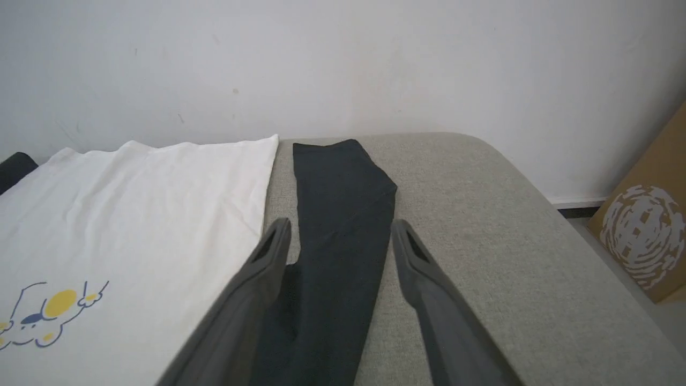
Question: Which is nearest the camera out of the point at (501, 129) and the point at (63, 164)?
Answer: Going with the point at (63, 164).

Question: dist the point at (114, 17) to the point at (633, 254)?
Answer: My estimate is 44.3 inches.

Question: How far does the camera sit from the point at (153, 252)?
Answer: It's 9.3 inches away.

Question: From the camera's point of view, which is nearer: the point at (633, 254) or the point at (114, 17)?
Answer: the point at (114, 17)

Question: How far apart, point to point, are the point at (501, 129) and the point at (367, 113)?
Answer: About 11.7 inches apart.

